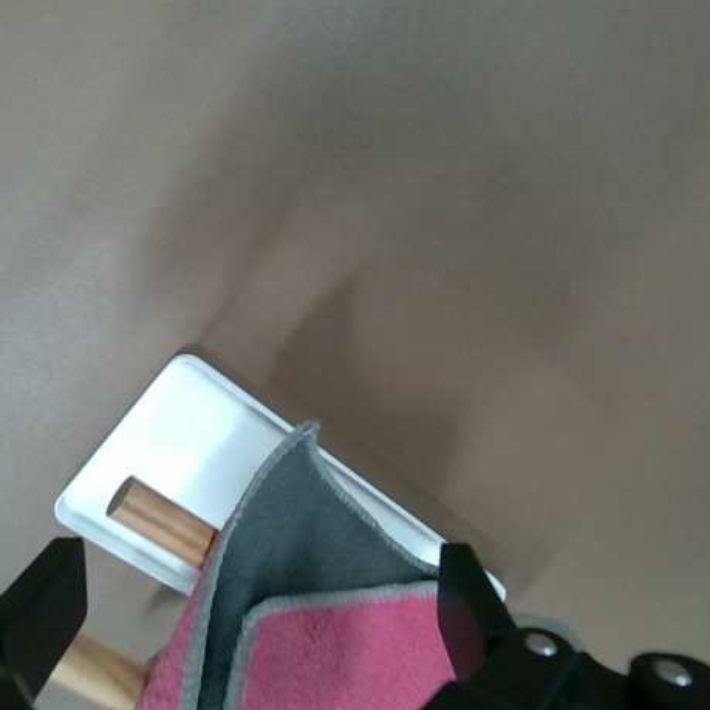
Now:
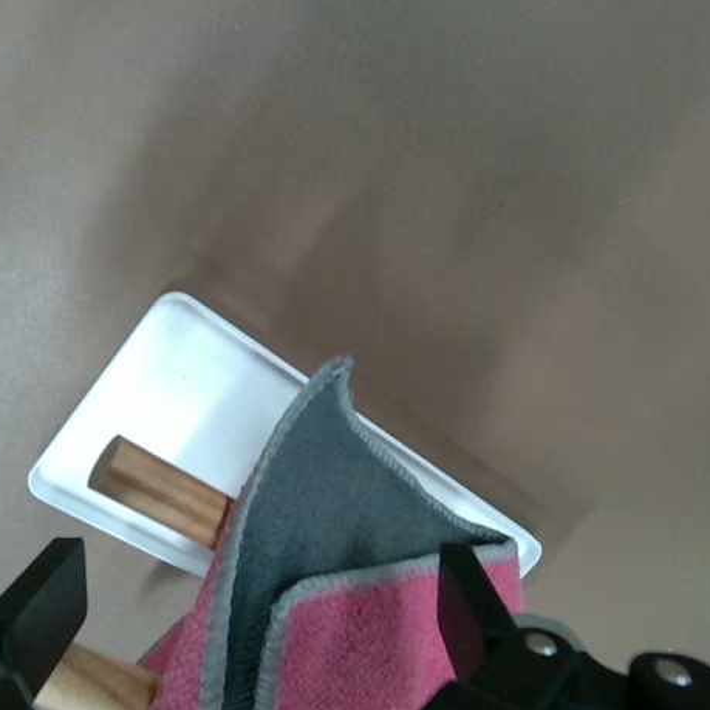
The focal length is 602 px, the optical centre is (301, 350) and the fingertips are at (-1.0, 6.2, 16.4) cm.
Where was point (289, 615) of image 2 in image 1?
[257, 625]
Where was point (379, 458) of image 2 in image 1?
[345, 503]
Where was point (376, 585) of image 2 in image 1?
[330, 607]
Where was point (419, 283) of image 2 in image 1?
[395, 353]
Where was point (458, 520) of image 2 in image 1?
[413, 559]
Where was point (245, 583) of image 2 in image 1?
[224, 599]
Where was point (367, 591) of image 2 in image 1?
[322, 612]
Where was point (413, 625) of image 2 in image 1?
[361, 643]
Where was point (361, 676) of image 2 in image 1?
[313, 680]
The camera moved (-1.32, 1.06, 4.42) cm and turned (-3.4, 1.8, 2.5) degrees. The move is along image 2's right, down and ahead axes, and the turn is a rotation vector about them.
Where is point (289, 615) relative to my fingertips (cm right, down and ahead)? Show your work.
Match in image 1: (257, 625)
Lens distortion: small
With the camera's turn undone = (257, 625) rotated by (3.4, -1.8, -2.5) degrees = (250, 586)
Parallax in x = 250 - 289 = -39 px
Pixels from centre = 250 - 301 = -51 px
Depth = (focal length * move right - pixels from centre * move ahead) / parallax = (602 * (-1.32) - (-51) * 4.42) / (-39) = (-794.64 - (-225.42)) / (-39) = -569.22 / (-39) = 14.6 cm
Right of the camera = (x - centre x) * depth / focal length = (289 - 301) * 14.6 / 602 = -0.3 cm
Down from the camera = (y - centre y) * depth / focal length = (615 - 350) * 14.6 / 602 = 6.4 cm
Offset = (right, down, depth) - fingertips = (-0.3, 6.4, 14.6) - (-1.0, 6.2, 16.4) = (0.7, 0.2, -1.8) cm
Between the fingers? yes
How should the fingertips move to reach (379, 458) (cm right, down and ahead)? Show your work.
Match in image 1: (345, 503)
Lens distortion: small
With the camera's turn undone = (345, 503) rotated by (3.4, -1.8, -2.5) degrees = (331, 464)
Parallax in x = 331 - 379 = -48 px
Pixels from centre = 331 - 301 = 30 px
Depth = (focal length * move right - pixels from centre * move ahead) / parallax = (602 * (-1.32) - 30 * 4.42) / (-48) = (-794.64 - 132.6) / (-48) = -927.24 / (-48) = 19.3 cm
Right of the camera = (x - centre x) * depth / focal length = (379 - 301) * 19.3 / 602 = 2.5 cm
Down from the camera = (y - centre y) * depth / focal length = (458 - 350) * 19.3 / 602 = 3.5 cm
Offset = (right, down, depth) - fingertips = (2.5, 3.5, 19.3) - (-1.0, 6.2, 16.4) = (3.5, -2.7, 2.9) cm
Between the fingers? no
